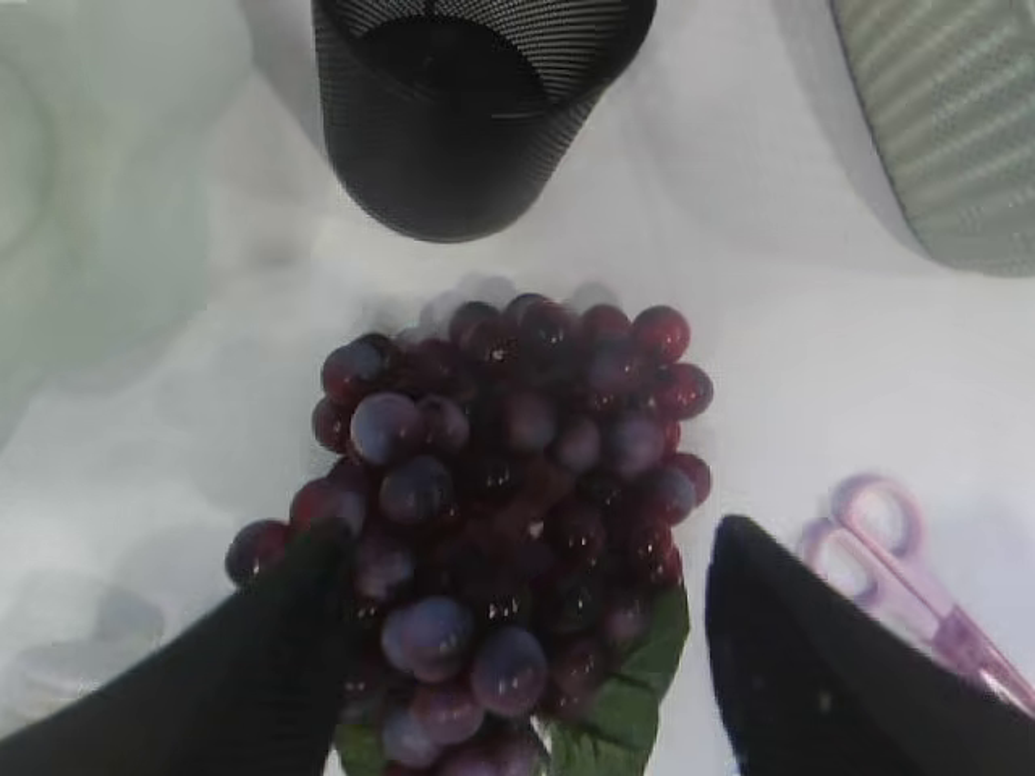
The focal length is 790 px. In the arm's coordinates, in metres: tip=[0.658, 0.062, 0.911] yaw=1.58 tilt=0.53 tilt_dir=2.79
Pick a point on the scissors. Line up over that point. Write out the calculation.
Scissors: at (903, 597)
Spot straight below the gripper: (460, 527)
Offset right in the picture ≈ 0.166 m
Offset up in the picture ≈ -0.029 m
Picture right, in the arm's axes = (cos(yaw), sin(yaw)) = (cos(1.58), sin(1.58)) = (-0.009, 1.000)
Picture up, in the arm's axes = (-sin(yaw), cos(yaw)) = (-1.000, -0.009)
Move = offset right × picture right + offset up × picture up = 0.166 × (-0.009, 1.000) + (-0.029) × (-1.000, -0.009) = (0.028, 0.166) m
Goal = tip + move = (0.658, 0.062) + (0.028, 0.166) = (0.686, 0.228) m
Length of the move = √(0.028² + 0.166²) = 0.168 m
Lined up before the move (within 0.02 m)? 0.168 ≥ 0.02, so no
